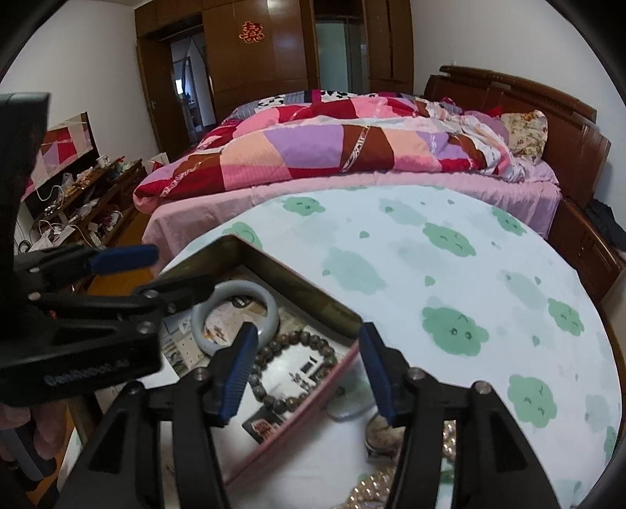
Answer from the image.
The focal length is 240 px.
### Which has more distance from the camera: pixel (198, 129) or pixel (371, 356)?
Between pixel (198, 129) and pixel (371, 356), the one that lies farther from the camera is pixel (198, 129).

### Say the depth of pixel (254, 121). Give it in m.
The depth of pixel (254, 121) is 0.857 meters.

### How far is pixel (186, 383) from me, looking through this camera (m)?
Pixel (186, 383) sits 0.069 meters from the camera.

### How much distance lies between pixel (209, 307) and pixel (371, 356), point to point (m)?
Measured point to point, pixel (209, 307) and pixel (371, 356) are 0.150 meters apart.

